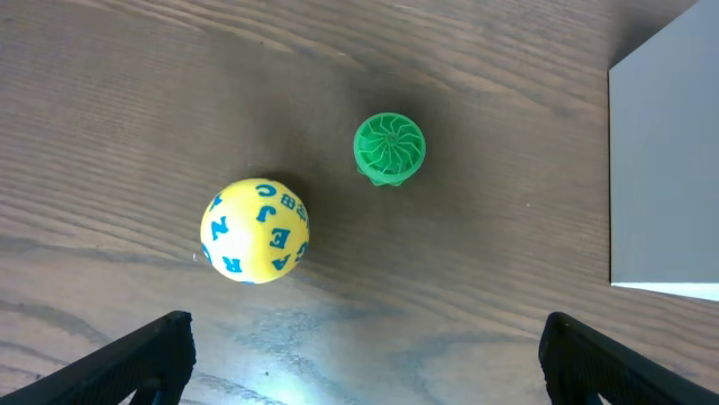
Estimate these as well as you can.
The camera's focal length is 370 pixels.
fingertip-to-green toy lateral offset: right 0.02 m
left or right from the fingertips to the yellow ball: left
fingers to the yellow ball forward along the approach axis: 0.11 m
